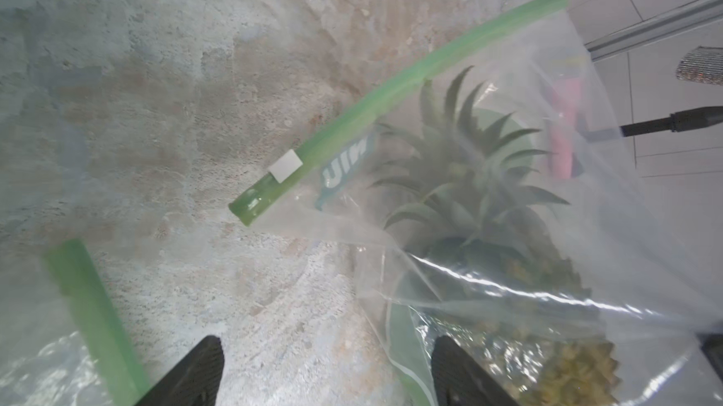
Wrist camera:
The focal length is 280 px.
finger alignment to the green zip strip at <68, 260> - Left by 11 cm, up by 1 cm
